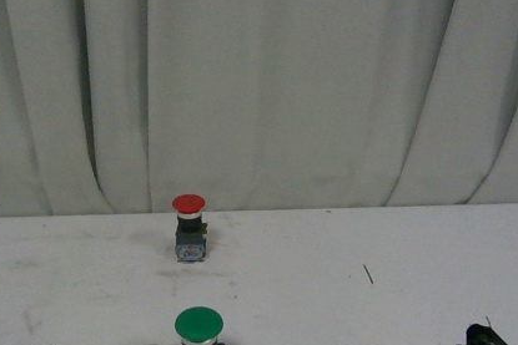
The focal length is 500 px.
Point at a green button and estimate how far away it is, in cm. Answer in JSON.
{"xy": [199, 324], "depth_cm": 38.3}
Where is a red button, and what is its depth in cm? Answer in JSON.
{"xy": [185, 203], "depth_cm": 57.3}
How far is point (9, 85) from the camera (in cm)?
59.4
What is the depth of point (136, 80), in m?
0.59
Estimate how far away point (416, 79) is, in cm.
60.2
